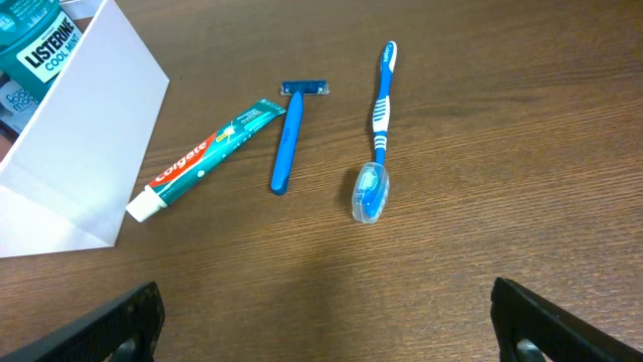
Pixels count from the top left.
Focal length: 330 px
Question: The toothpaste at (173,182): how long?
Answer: 5.6 inches

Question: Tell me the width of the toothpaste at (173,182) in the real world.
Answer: 0.8 inches

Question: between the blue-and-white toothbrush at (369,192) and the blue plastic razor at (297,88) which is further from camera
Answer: The blue plastic razor

